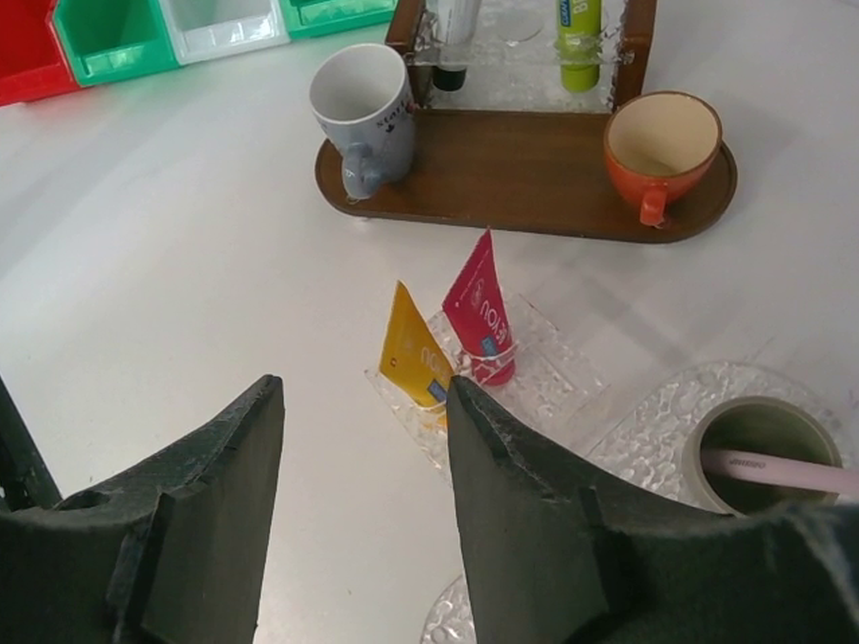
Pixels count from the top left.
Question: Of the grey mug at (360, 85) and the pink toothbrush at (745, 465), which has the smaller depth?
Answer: the pink toothbrush

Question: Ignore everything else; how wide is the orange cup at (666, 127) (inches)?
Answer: 2.6in

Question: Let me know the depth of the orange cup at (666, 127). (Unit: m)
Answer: 0.356m

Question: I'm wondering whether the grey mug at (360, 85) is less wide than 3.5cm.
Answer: no

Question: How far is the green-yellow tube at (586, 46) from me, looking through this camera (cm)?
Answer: 41.0cm

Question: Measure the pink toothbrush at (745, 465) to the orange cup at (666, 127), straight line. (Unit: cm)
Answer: 20.4cm

